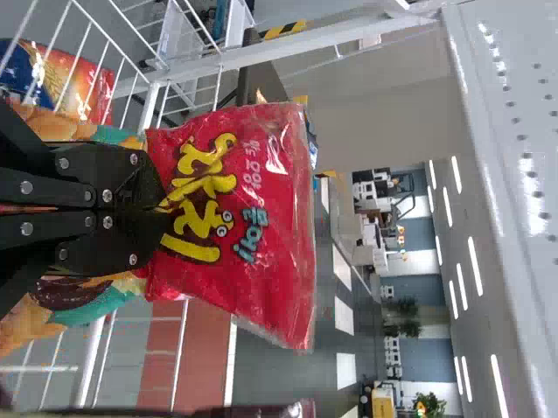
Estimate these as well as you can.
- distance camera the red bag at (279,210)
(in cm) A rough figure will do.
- 14 centimeters
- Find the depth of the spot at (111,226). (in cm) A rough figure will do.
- 13 centimeters
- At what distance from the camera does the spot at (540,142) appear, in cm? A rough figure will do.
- 25 centimeters
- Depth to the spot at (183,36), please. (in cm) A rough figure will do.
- 213 centimeters
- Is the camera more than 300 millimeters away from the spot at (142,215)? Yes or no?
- no
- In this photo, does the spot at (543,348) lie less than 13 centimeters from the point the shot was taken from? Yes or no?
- no
